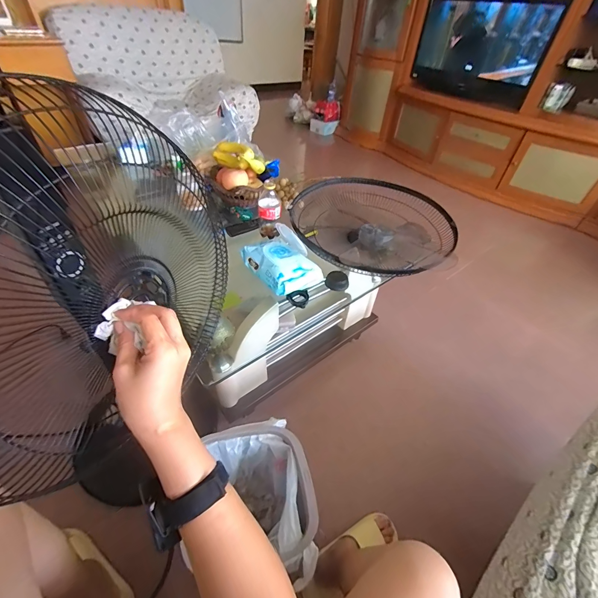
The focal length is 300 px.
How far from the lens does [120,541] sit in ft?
2.333

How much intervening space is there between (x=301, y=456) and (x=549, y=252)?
7.897ft

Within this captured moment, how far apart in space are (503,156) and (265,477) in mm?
2561

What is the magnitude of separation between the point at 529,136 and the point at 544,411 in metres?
1.781

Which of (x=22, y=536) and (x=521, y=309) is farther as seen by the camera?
(x=521, y=309)

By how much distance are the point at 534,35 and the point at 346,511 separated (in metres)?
2.877

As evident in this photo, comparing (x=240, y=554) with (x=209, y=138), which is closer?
(x=240, y=554)

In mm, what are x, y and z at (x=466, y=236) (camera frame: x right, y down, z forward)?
(1354, -507, 2435)

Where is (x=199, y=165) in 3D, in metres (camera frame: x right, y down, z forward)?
(-0.345, -0.464, 1.045)

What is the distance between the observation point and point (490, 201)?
229.4 cm

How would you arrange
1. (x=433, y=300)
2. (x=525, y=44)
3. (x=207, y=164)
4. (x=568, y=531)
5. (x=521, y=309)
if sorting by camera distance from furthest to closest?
(x=525, y=44) → (x=521, y=309) → (x=433, y=300) → (x=207, y=164) → (x=568, y=531)

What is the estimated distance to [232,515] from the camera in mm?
275

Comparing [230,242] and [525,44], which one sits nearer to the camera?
[230,242]

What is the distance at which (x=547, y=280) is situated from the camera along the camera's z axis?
211.8 cm

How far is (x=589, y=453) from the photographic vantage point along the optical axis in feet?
1.819

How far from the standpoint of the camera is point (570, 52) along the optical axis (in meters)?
1.845

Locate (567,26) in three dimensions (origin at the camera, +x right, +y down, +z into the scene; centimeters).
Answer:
(158.5, -160.8, 177.6)

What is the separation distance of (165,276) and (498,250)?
260.1 cm

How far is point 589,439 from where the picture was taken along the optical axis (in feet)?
1.909

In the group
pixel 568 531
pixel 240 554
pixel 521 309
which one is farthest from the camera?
pixel 521 309

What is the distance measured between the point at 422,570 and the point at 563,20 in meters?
2.787

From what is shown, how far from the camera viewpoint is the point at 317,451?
90.7cm

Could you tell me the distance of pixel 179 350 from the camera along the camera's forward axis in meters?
0.292
